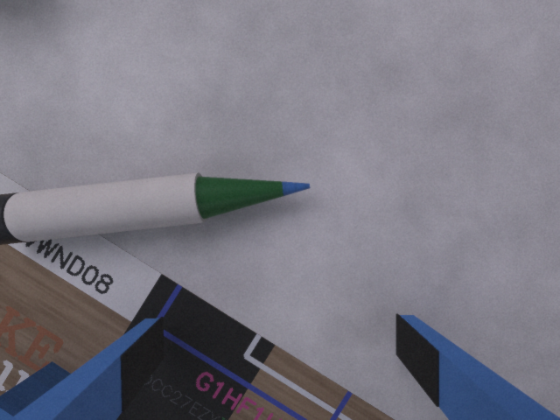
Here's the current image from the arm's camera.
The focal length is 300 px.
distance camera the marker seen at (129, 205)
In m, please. About 0.103 metres
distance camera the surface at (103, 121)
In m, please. About 0.122 metres
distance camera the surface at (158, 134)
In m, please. About 0.122 metres
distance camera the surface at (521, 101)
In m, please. About 0.122 metres
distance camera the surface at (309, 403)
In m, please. About 0.121 metres
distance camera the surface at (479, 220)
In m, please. About 0.122 metres
